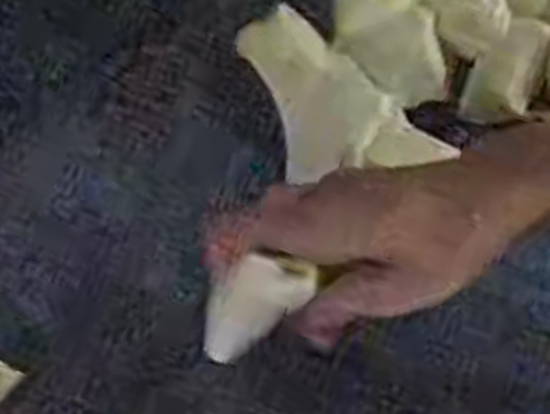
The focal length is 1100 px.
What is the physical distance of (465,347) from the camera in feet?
1.725

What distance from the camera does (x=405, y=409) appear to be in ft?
1.721

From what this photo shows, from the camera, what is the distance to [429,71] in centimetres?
58.4

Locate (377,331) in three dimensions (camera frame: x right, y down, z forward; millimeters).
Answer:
(50, 60, 534)

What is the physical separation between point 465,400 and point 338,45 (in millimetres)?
202

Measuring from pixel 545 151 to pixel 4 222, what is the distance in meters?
0.280

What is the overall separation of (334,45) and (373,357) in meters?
0.174

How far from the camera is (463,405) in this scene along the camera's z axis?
0.520 metres

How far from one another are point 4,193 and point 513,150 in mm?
264

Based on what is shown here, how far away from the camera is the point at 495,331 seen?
0.526 metres

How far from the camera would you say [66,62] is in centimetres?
58.7

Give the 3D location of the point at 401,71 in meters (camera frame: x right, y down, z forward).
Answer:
(0.068, -0.072, 0.586)

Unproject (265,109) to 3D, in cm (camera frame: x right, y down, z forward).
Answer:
(-0.5, -5.2, 58.8)

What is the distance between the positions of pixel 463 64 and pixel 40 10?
225 mm

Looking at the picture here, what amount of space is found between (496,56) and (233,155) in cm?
14.8

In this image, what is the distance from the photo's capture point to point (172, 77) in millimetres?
589

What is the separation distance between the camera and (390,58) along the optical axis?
0.590 meters

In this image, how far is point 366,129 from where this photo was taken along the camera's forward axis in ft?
1.912
